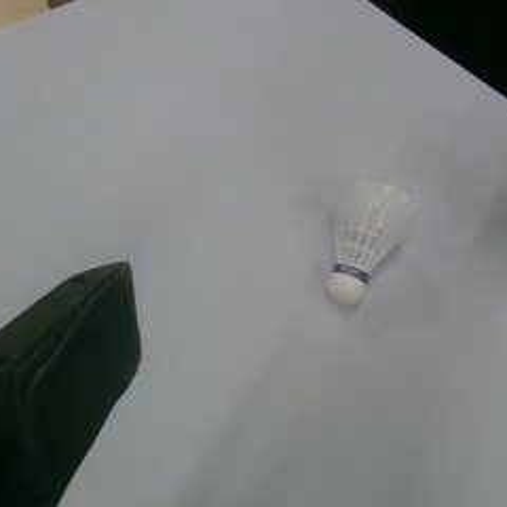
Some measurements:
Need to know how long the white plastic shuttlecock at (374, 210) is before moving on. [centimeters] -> 7.6 centimeters
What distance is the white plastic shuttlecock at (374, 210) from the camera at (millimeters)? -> 300 millimeters
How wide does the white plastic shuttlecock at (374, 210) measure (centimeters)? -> 3.8 centimeters
